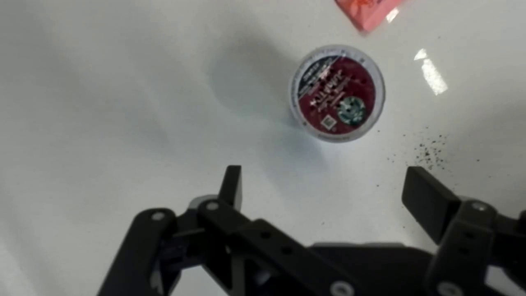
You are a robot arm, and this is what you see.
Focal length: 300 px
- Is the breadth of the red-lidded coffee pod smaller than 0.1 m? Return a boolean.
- true
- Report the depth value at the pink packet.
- ~0.197 m
